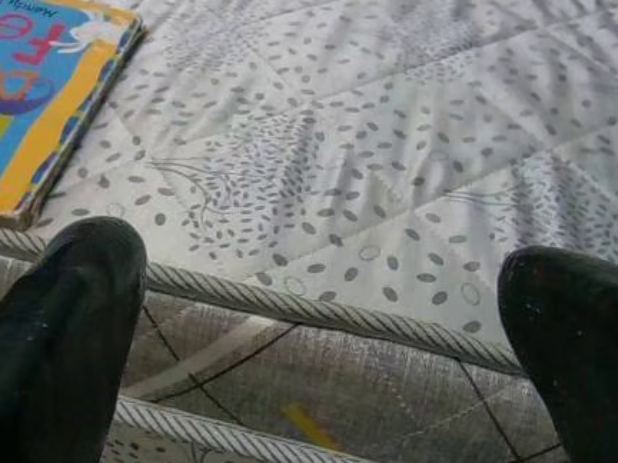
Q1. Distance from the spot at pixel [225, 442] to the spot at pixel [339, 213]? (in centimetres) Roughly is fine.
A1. 12 cm

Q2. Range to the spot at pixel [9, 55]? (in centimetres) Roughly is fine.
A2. 33 cm

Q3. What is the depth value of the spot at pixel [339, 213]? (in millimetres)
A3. 284 mm

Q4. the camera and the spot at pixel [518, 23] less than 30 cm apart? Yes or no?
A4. No

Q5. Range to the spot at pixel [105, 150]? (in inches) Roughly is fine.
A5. 12 in

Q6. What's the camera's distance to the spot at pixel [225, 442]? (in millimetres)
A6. 266 mm

